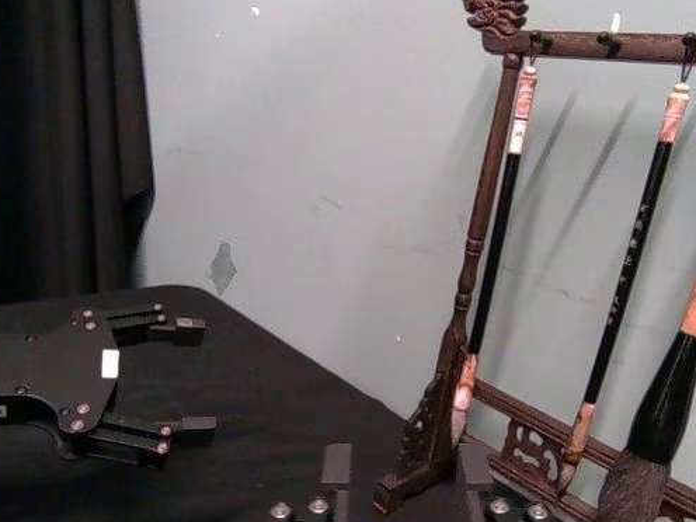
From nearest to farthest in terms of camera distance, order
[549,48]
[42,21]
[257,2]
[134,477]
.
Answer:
[549,48], [134,477], [257,2], [42,21]

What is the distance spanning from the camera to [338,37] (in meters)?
0.553

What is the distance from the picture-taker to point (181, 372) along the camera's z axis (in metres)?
0.573

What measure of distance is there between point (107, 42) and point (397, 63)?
1.881ft

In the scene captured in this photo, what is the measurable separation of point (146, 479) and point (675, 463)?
0.374 metres

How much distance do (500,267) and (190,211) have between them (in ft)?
1.760

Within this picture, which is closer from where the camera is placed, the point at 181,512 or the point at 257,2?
the point at 181,512

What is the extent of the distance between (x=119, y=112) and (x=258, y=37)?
0.348m

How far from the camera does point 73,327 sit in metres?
0.315

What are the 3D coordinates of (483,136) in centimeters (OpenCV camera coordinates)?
(10.8, -9.8, 43.8)

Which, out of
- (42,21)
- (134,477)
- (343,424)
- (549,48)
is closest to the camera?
(549,48)

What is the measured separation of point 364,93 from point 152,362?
1.149ft

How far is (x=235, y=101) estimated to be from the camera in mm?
708

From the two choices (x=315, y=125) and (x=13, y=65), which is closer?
(x=315, y=125)

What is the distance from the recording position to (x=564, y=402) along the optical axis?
0.402m

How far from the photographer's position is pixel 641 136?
34.5 centimetres

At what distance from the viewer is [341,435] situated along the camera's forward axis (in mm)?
492

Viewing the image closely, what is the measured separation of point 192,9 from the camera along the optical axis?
29.90 inches

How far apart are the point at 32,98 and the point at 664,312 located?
924mm

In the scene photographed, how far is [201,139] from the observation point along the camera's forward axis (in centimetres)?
78.1

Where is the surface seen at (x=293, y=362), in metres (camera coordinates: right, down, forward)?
(-0.060, 0.114, 0.618)

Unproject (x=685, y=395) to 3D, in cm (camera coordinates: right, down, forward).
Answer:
(17.4, 6.9, 27.0)
